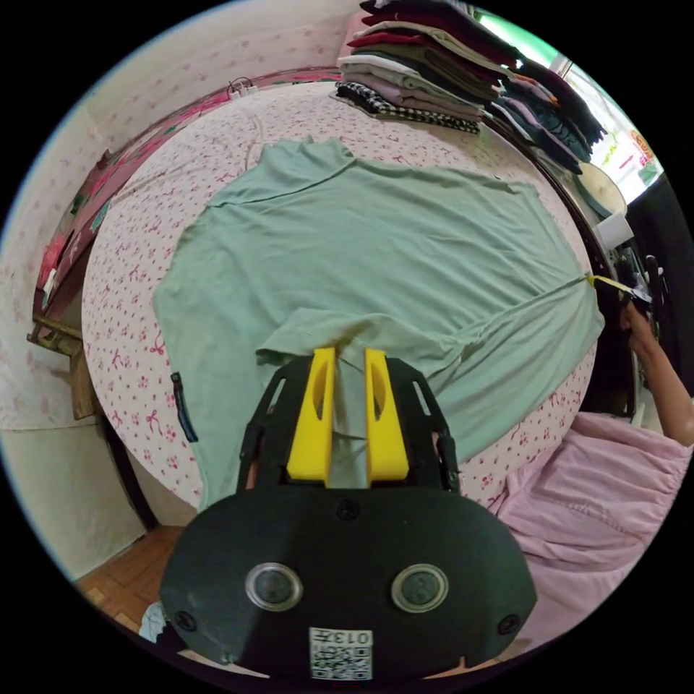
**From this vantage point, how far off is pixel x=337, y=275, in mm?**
About 164 mm

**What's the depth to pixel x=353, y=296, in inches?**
About 6.4 in

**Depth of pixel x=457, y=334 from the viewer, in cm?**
About 16.5 cm

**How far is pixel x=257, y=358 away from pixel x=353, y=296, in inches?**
About 3.6 in

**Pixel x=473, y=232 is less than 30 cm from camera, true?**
Yes

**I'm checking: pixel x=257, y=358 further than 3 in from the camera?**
Yes

